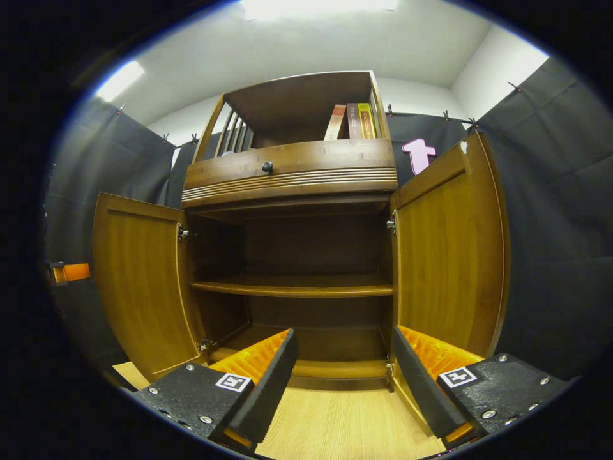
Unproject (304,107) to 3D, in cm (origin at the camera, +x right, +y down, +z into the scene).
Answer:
(-3.5, -64.9, 79.7)

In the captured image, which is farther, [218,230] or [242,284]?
[218,230]

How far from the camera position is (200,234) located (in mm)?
598

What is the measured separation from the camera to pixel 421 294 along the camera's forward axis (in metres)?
0.276

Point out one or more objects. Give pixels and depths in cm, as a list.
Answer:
- shoe cabinet (290, 172): 46.5 cm

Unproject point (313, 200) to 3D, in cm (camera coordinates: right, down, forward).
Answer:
(1.4, -7.7, 46.1)

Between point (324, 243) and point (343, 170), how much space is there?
1.494 ft

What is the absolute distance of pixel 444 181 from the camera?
0.200 metres

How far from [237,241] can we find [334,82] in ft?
2.829

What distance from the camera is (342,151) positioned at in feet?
1.480

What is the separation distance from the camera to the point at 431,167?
225mm

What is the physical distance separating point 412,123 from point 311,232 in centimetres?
103.9

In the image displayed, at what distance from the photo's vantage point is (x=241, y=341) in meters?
0.657

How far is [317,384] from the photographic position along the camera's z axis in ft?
1.644

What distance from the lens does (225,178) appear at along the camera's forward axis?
1.630 ft

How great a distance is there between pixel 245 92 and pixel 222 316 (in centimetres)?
103.6

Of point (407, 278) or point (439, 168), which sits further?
point (407, 278)

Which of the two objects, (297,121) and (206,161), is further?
(297,121)
